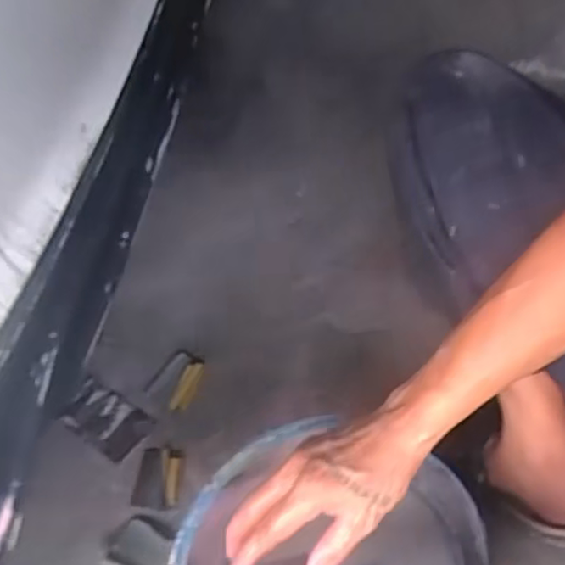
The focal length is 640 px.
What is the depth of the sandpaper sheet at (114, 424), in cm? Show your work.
Opposite edges: (81, 384), (149, 434)
True size ≈ 11.0 cm
Apparent size = sqrt((149 - 81)^2 + (434 - 384)^2) = 84 px
Depth = focal length * true size / apparent size = 640 * 11.0 / 84 = 83.8 cm
